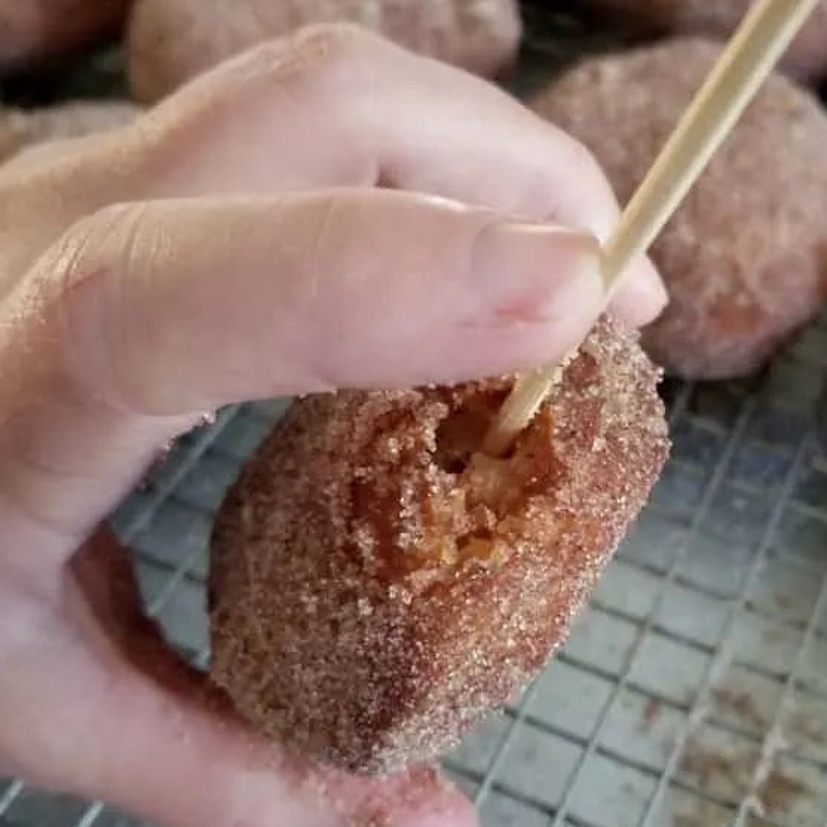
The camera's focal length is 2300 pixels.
In this picture, how far from the camera is the held donut at column 423, row 554 in centimetres? 26.8 centimetres
Estimate the distance between the camera and the point at column 12, row 651. [centimetres] 29.7 centimetres
At what distance from the camera does the point at column 609, row 452 appear in centimetres? 27.3 centimetres
Camera-to-point at column 229, row 815 range in centimetres? 31.1 centimetres
